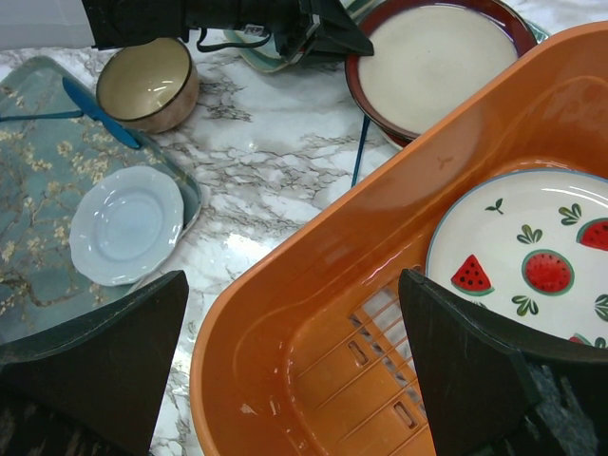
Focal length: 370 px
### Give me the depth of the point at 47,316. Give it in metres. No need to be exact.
I'd estimate 0.44 metres.

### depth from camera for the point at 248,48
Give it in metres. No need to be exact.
About 0.48 metres.

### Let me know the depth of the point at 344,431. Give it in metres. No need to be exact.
0.32 metres or so.

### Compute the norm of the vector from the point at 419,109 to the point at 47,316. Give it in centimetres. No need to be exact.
I'd say 49 centimetres.

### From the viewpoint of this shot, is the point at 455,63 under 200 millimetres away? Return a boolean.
False

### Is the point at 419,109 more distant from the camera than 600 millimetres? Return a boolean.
False

